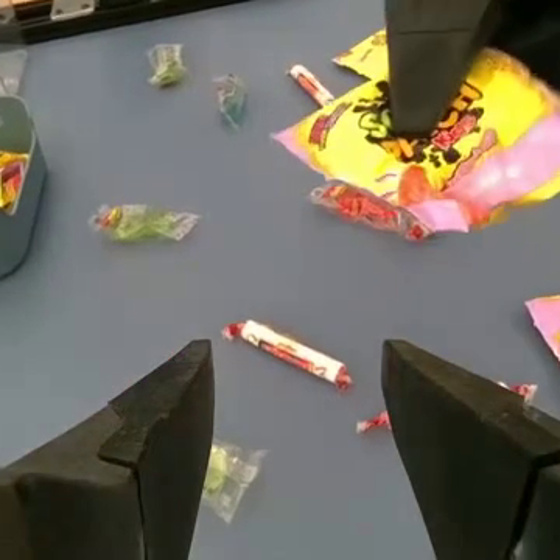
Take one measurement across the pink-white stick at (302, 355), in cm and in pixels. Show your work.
True span ≈ 7.7 cm
Opposite edges: (229, 324), (349, 376)
Span in pixels = √((349 - 229)² + (376 - 324)²) = 131 px
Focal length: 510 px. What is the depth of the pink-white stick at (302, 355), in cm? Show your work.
Depth = focal length · true span / span in pixels = 510 · 7.7 / 131 = 30.0 cm
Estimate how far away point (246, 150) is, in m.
0.41
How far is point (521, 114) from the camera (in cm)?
14.4
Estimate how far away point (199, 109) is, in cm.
45.8
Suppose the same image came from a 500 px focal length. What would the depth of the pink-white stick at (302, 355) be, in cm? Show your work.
Depth = focal length · true span / span in pixels = 500 · 7.7 / 131 = 29.4 cm
